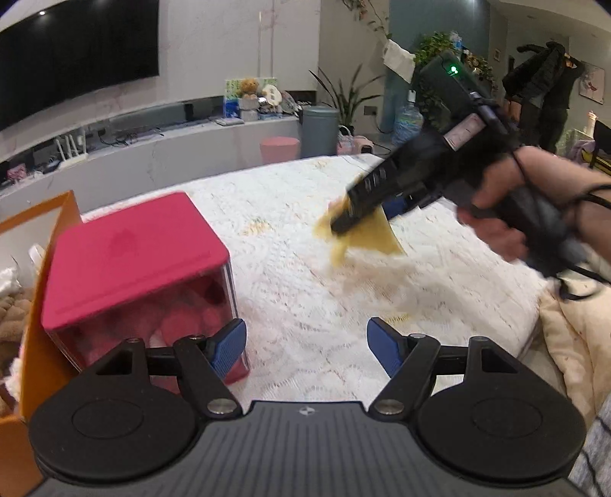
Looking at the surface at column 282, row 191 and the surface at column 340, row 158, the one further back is the surface at column 340, row 158.
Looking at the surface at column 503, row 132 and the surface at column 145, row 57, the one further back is the surface at column 145, row 57.
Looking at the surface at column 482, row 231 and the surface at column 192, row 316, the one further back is the surface at column 482, row 231.
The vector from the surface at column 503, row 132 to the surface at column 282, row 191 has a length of 36 cm.
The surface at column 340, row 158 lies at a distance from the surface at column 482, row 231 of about 49 cm.
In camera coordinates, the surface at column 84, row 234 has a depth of 16 cm.
